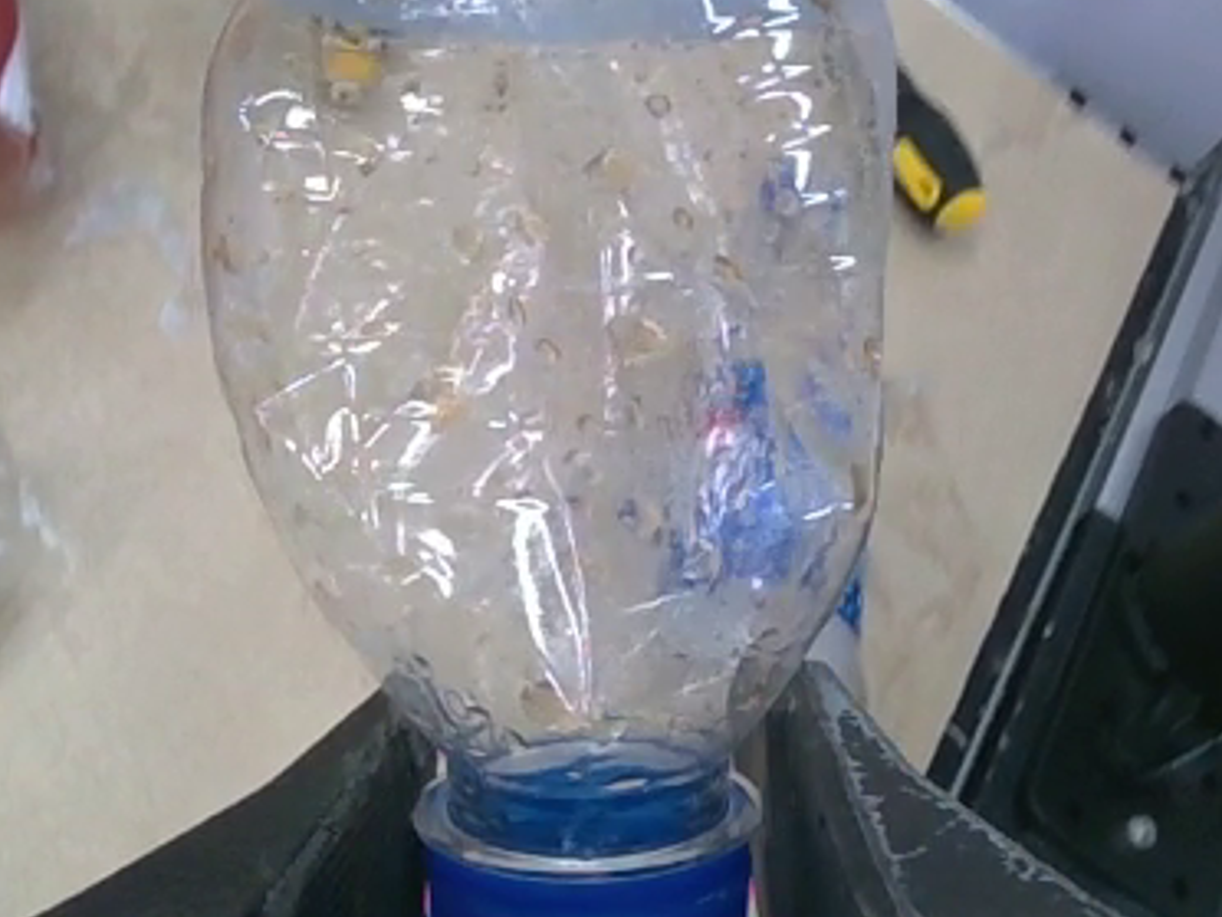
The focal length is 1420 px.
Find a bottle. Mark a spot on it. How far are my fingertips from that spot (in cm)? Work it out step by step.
Where the fingertips would meet: at (615, 692), depth ≈ 14.8 cm
Bottle: at (550, 83), depth ≈ 10.1 cm
Ahead = object depth - fingertip depth = 10.1 - 14.8 = -4.7 cm
Right of the fingertips ≈ -0.2 cm
Down from the fingertips ≈ -5.1 cm
Distance = √(ahead² + right² + down²) = √((-4.7)² + (-0.2)² + (-5.1)²) = 6.9 cm
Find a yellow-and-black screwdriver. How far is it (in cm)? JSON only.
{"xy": [934, 169], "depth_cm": 52.4}
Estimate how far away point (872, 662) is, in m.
0.426
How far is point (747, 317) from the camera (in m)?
0.106
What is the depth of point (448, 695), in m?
0.110
